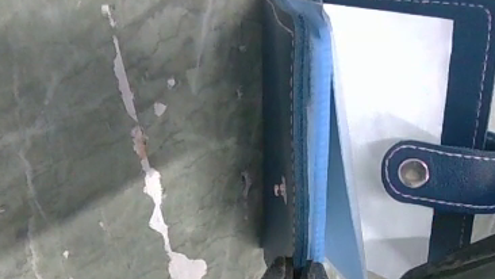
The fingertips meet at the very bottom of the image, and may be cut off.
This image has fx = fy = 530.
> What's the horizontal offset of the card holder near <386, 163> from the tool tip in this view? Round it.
Right: 2 centimetres
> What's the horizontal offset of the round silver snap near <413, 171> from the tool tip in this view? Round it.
Right: 3 centimetres
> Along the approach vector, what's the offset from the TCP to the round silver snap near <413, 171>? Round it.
3 centimetres
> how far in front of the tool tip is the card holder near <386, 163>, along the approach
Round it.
4 centimetres
